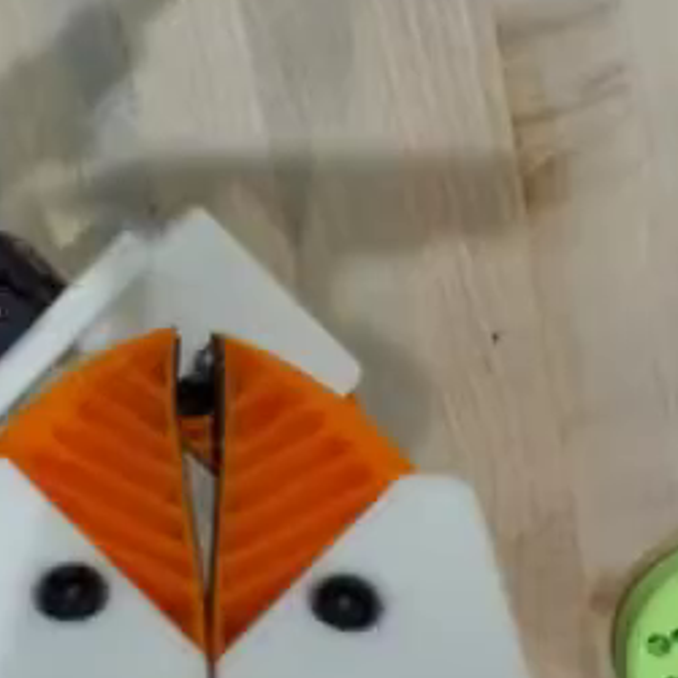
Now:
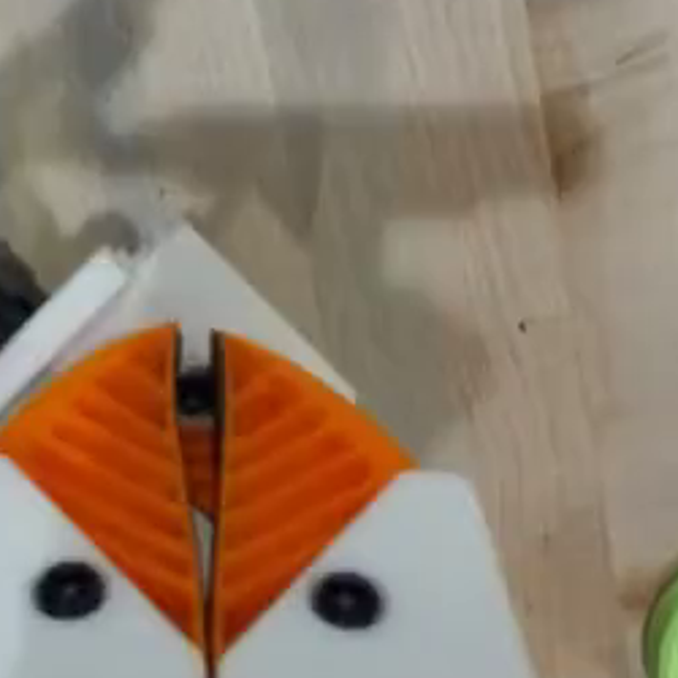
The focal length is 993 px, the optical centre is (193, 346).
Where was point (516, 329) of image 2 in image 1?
[490, 339]
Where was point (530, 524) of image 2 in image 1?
[503, 527]
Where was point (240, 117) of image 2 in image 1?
[229, 136]
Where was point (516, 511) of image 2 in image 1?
[490, 513]
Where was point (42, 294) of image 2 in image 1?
[63, 282]
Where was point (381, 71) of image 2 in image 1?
[362, 94]
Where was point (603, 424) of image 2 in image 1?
[571, 430]
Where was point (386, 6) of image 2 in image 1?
[367, 33]
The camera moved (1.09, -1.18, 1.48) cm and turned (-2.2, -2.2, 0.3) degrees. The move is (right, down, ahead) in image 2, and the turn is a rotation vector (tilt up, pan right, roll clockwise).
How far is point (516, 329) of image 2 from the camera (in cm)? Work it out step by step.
Same point in image 1: (490, 339)
Lens distortion: small
With the camera's turn undone = (490, 339) rotated by (2.2, 2.2, -0.3) degrees = (532, 299)
Parallax in y = 299 - 329 = -30 px
Pixels from centre = 299 - 346 = -47 px
Depth = (focal length * move down - pixels from centre * move ahead) / parallax = (993 * (-1.18) - (-47) * 1.48) / (-30) = (-1171.74 - (-69.56)) / (-30) = -1102.18 / (-30) = 36.7 cm
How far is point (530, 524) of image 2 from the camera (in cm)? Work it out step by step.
Same point in image 1: (503, 527)
Lens distortion: small
With the camera's turn undone = (503, 527) rotated by (2.2, 2.2, -0.3) degrees = (544, 488)
Parallax in y = 488 - 524 = -36 px
Pixels from centre = 488 - 346 = 142 px
Depth = (focal length * move down - pixels from centre * move ahead) / parallax = (993 * (-1.18) - 142 * 1.48) / (-36) = (-1171.74 - 210.16) / (-36) = -1381.9 / (-36) = 38.4 cm
